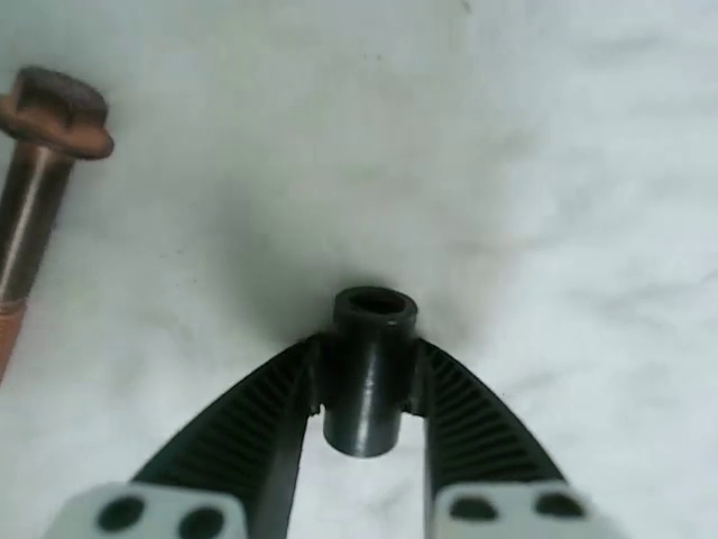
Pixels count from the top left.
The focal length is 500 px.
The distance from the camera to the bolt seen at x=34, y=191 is 0.106 m.
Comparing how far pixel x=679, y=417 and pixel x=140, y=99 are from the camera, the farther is pixel x=679, y=417.
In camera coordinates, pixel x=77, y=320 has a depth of 0.127 m.
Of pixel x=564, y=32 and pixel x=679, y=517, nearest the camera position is pixel x=564, y=32.
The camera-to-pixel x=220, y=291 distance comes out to 0.126 m.
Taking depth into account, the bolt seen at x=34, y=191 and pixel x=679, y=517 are 0.200 m apart.
